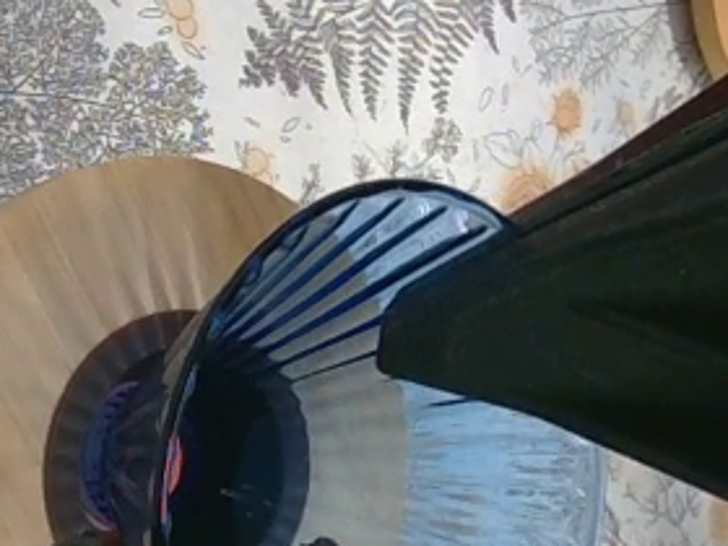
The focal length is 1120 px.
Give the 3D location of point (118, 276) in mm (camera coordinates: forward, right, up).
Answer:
(203, -45, -1)

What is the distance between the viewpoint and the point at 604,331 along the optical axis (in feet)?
0.598

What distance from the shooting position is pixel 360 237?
0.176 meters

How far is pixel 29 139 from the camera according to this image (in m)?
0.348

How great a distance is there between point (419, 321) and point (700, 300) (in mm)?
44

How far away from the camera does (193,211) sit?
0.216m

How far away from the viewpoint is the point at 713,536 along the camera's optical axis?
0.604 metres

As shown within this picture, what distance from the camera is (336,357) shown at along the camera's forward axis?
0.663 feet

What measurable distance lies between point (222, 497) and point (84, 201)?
0.062m

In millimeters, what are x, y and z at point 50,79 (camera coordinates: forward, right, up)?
(355, -100, 61)

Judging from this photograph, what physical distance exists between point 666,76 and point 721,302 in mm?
438

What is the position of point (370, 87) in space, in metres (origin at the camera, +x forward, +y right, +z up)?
(0.451, 0.001, 0.071)

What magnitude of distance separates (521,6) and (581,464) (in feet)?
1.156

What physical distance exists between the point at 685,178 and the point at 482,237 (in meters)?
0.033

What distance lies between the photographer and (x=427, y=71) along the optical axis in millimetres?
473

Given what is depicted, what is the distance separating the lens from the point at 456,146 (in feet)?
1.587

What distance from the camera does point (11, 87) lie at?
34.5cm

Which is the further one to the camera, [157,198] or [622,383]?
[157,198]

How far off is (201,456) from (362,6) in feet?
0.909
